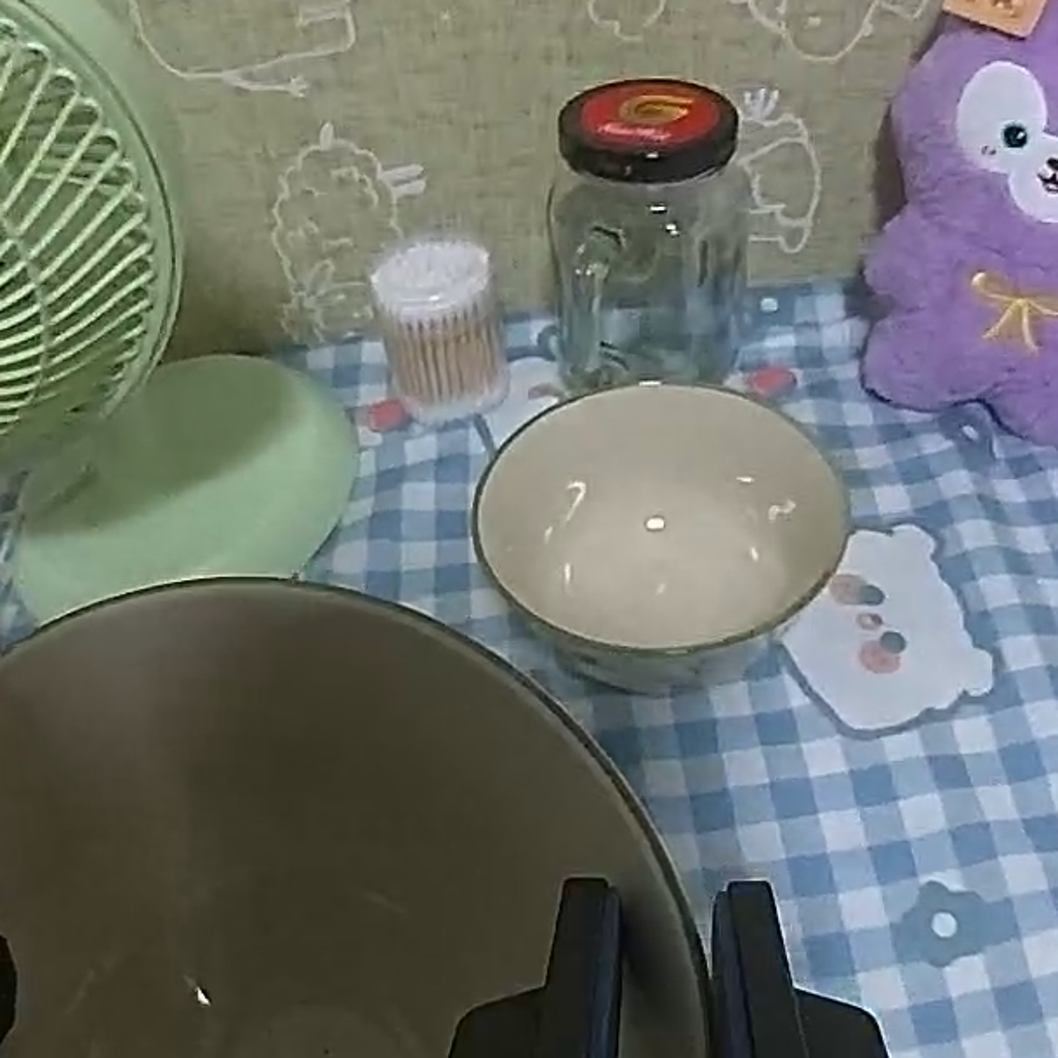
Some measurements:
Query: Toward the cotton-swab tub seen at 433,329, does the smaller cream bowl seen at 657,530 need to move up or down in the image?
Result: up
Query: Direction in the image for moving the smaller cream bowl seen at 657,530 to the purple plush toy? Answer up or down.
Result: up
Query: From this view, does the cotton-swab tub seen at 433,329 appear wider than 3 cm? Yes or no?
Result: yes
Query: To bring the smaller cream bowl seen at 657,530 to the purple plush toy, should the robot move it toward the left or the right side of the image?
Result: right
